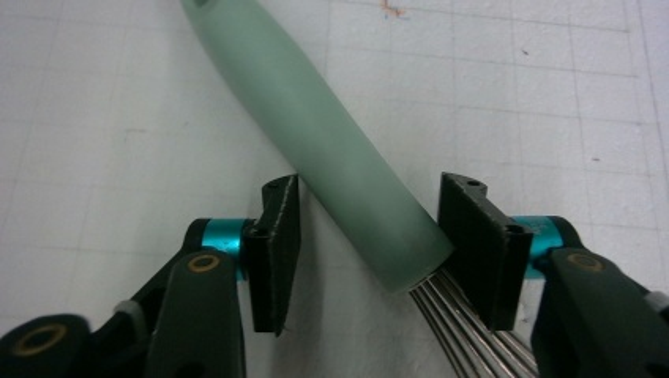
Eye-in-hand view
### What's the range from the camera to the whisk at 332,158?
10.0 cm

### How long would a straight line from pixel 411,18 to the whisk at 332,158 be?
7.0 cm

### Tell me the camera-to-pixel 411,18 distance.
12.9 cm

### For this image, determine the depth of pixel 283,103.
10.4 cm

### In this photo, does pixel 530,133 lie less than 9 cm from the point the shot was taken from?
No

